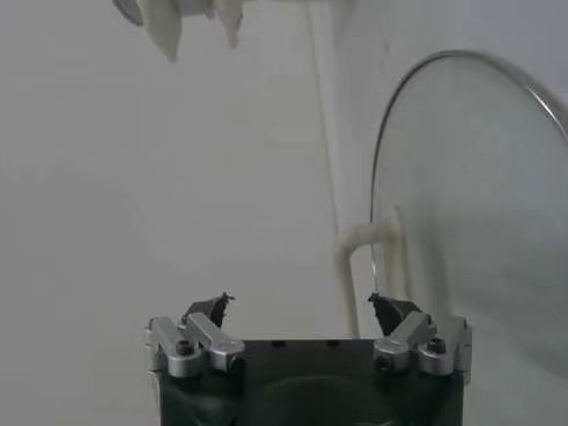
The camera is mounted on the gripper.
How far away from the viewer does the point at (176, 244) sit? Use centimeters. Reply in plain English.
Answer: The point at (176, 244) lies at roughly 58.6 centimetres from the camera.
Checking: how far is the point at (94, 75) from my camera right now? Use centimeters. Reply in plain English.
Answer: From the lens, the point at (94, 75) is about 59.5 centimetres away.
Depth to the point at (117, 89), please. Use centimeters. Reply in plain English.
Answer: The point at (117, 89) sits 59.7 centimetres from the camera.
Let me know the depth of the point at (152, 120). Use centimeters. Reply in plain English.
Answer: The point at (152, 120) is at a depth of 60.0 centimetres.
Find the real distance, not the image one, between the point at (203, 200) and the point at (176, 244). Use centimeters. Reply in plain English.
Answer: Measured point to point, the point at (203, 200) and the point at (176, 244) are 7.9 centimetres apart.
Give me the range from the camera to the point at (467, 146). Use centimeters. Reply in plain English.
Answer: Measured from the camera, the point at (467, 146) is 21.7 centimetres away.
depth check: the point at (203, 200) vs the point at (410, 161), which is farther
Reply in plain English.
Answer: Comparing the point at (410, 161) and the point at (203, 200), the more distant object is the point at (203, 200).
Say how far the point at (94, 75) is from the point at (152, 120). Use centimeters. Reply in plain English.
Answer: Measured point to point, the point at (94, 75) and the point at (152, 120) are 11.5 centimetres apart.
